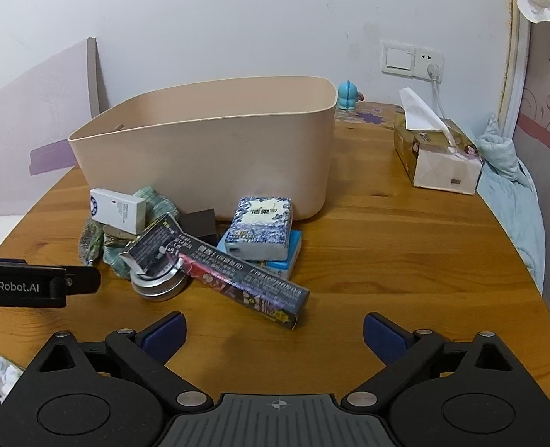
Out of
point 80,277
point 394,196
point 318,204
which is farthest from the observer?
point 394,196

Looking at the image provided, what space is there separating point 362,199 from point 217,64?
579 millimetres

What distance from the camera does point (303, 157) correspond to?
0.239 m

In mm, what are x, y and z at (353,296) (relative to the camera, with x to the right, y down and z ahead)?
(63, 58, 219)

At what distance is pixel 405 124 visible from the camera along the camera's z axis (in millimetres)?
381

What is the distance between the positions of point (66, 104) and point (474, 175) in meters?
0.996

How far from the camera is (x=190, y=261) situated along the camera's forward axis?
8.05 inches

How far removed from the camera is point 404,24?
54.8 centimetres

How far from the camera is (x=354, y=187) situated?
348 mm

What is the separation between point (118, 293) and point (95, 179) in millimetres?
131

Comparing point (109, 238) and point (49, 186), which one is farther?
point (49, 186)

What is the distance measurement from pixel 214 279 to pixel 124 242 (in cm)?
10.9

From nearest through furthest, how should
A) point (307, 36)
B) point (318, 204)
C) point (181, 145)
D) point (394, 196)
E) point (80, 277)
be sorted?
point (80, 277) < point (181, 145) < point (318, 204) < point (394, 196) < point (307, 36)

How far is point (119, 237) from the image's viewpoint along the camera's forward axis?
240 mm

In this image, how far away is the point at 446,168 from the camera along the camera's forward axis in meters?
0.316

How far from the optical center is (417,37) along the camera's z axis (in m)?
0.561

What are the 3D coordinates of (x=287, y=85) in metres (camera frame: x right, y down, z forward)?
(0.017, -0.195, 0.376)

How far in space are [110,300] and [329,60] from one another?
69.7 cm

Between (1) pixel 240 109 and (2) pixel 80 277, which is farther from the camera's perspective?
(1) pixel 240 109

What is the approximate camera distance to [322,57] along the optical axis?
639mm

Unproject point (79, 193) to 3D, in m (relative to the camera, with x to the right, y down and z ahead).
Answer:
(-0.327, -0.057, 0.403)

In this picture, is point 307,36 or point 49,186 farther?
point 49,186

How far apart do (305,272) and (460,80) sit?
0.748 metres
